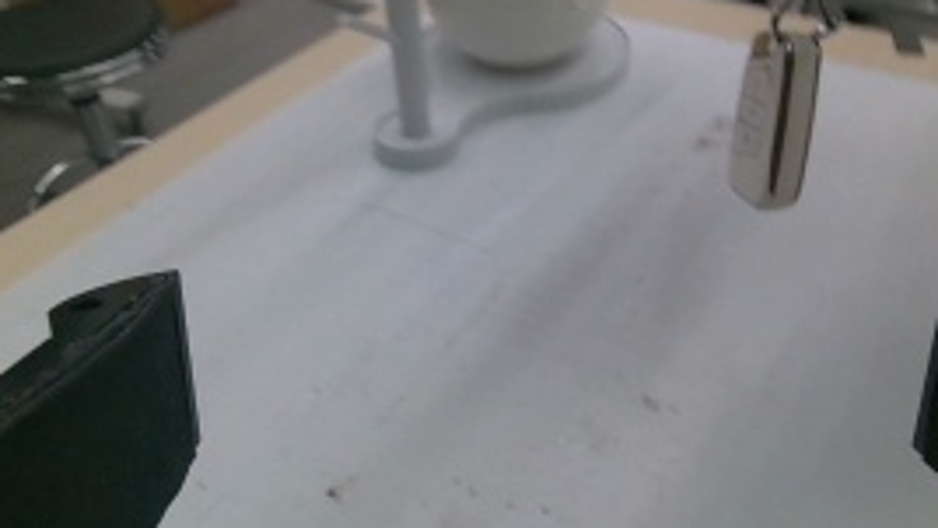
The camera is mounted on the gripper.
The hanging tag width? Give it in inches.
1.1
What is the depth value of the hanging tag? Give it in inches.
10.5
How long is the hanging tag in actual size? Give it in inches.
2.5
